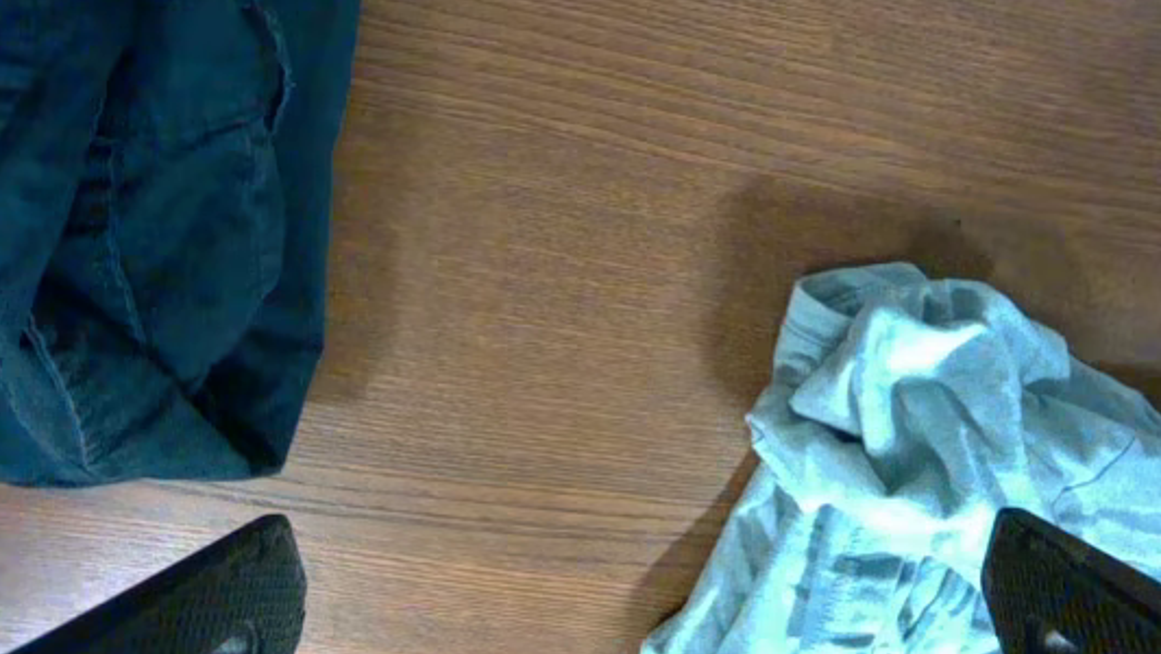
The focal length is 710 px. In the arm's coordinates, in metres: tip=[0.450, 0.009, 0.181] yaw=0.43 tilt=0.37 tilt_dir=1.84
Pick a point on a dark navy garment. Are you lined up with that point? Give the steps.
Dark navy garment: pixel (155, 18)
Spot straight below the gripper: (617, 341)
Offset right in the picture ≈ -0.125 m
Offset up in the picture ≈ 0.098 m
Picture right, in the arm's axes = (cos(yaw), sin(yaw)) = (cos(0.43), sin(0.43)) = (0.909, 0.417)
Picture up, in the arm's axes = (-sin(yaw), cos(yaw)) = (-0.417, 0.909)
Move = offset right * picture right + offset up * picture up = -0.125 * (0.909, 0.417) + 0.098 * (-0.417, 0.909) = (-0.154, 0.037) m
New position = tip + move = (0.450, 0.009) + (-0.154, 0.037) = (0.296, 0.046) m
Distance to move = sqrt((-0.154)^2 + 0.037^2) = 0.158 m
Lined up (within 0.02 m)? 0.158 >= 0.02, so no
